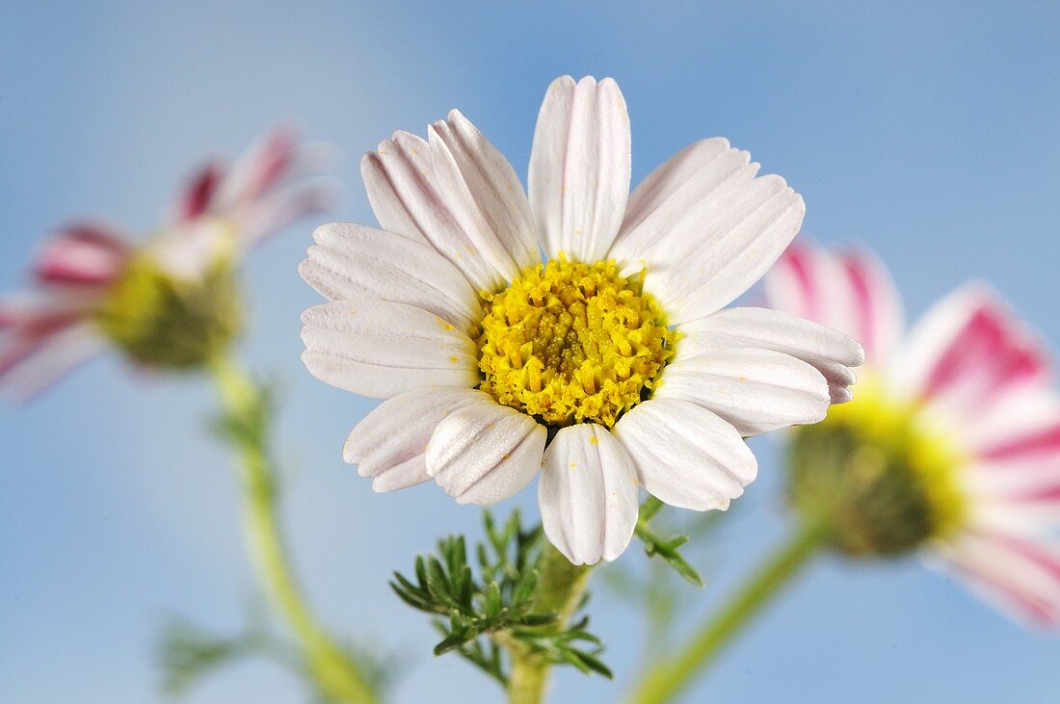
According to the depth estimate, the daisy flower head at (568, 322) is four inches from the camera.
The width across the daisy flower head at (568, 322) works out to one inch.
